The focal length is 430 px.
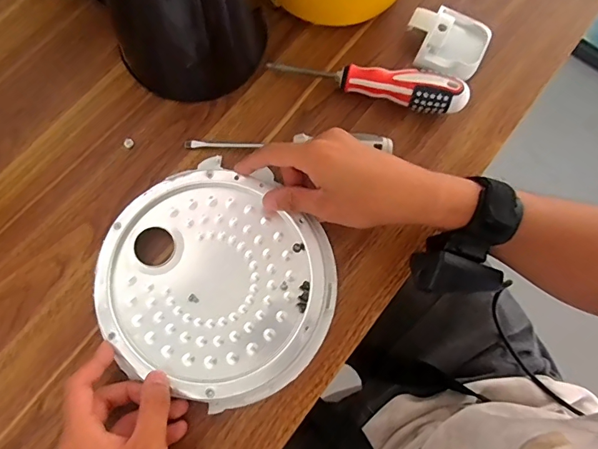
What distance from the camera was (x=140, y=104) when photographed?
16.17 inches

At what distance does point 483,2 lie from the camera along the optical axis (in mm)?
473

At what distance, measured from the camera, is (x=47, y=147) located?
389mm

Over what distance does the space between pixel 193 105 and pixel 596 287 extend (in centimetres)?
37.5

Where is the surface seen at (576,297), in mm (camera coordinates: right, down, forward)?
(224, 59, 369)

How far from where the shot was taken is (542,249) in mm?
347

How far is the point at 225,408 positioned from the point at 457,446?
0.195m

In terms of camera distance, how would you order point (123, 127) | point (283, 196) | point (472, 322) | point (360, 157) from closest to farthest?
1. point (360, 157)
2. point (283, 196)
3. point (123, 127)
4. point (472, 322)

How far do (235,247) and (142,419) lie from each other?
147 millimetres

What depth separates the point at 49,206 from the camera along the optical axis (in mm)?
374

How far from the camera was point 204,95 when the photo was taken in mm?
418

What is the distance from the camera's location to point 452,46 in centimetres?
44.8

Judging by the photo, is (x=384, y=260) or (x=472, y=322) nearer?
(x=384, y=260)

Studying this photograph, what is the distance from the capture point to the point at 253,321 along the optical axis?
352mm

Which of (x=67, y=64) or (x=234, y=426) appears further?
(x=67, y=64)

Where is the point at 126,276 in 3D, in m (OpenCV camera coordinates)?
(-0.142, 0.042, 0.348)

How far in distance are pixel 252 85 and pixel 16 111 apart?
0.226m

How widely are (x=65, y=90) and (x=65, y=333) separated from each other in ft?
0.755

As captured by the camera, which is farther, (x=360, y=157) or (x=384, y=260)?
(x=384, y=260)

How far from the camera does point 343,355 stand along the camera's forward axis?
362 mm

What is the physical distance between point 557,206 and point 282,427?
270mm

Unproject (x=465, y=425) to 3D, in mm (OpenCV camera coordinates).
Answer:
(135, 164, 365)

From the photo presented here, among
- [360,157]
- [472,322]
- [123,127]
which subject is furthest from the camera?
[472,322]
